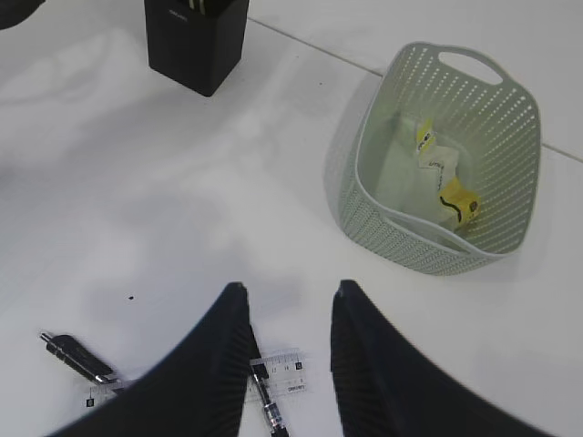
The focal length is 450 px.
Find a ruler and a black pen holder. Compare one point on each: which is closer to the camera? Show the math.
Ruler: pixel (286, 366), depth ≈ 34.8 cm
Black pen holder: pixel (195, 49), depth ≈ 42.1 cm
Depths: 34.8 < 42.1
Answer: ruler
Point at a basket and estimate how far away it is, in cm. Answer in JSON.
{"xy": [490, 122], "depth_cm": 48.2}
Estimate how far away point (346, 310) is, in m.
0.10
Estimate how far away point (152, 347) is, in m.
0.34
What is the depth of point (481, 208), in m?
0.44
